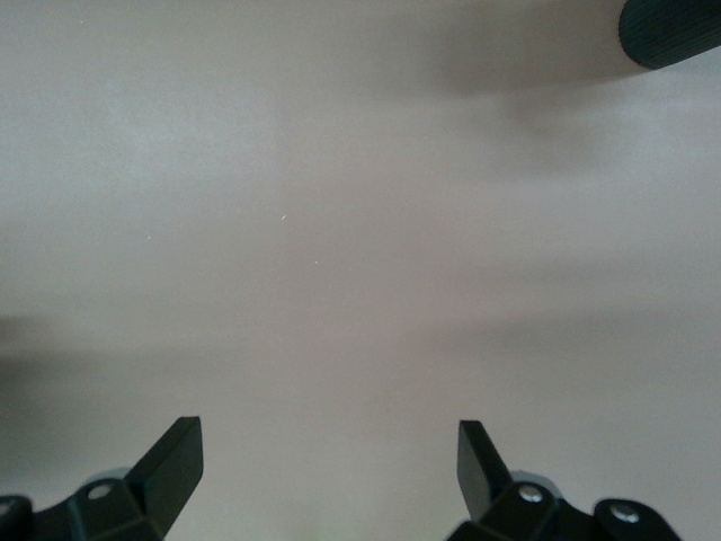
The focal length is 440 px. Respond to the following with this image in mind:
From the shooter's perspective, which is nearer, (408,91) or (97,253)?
(408,91)

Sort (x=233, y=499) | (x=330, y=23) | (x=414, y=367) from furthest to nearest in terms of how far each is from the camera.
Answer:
(x=233, y=499)
(x=414, y=367)
(x=330, y=23)

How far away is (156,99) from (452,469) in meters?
0.614

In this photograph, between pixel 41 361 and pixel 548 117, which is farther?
pixel 41 361

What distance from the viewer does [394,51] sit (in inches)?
19.73

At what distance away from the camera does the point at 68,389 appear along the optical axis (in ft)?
1.923

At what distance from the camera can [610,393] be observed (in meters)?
0.584

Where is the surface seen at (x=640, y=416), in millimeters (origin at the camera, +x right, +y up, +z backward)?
(379, -197, -590)

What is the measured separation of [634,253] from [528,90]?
24.3 cm

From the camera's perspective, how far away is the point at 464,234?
1.781ft

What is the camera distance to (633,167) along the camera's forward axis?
1.725 feet

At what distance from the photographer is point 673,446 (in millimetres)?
599

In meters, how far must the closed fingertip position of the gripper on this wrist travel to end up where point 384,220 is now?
0.397

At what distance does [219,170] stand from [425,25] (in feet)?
0.968

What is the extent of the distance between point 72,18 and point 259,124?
0.240 metres

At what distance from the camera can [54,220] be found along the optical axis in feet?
1.773

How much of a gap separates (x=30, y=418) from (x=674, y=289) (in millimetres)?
877

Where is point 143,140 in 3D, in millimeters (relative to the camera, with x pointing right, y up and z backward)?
(-265, 159, -521)

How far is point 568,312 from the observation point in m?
0.562

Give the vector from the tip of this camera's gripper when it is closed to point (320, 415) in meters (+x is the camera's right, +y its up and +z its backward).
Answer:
(-0.047, -0.135, -0.428)

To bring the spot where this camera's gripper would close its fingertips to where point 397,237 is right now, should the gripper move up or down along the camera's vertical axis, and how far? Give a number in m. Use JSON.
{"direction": "up", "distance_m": 0.103}

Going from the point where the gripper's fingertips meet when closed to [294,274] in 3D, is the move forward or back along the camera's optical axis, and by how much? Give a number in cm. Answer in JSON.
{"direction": "forward", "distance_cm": 38.9}

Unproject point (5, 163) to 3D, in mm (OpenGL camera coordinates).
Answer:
(-437, 132, -527)

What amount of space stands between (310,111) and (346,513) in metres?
0.549

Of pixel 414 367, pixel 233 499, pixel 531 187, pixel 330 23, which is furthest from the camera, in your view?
pixel 233 499

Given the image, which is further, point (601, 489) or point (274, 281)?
point (601, 489)

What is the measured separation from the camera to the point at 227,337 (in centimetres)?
57.0
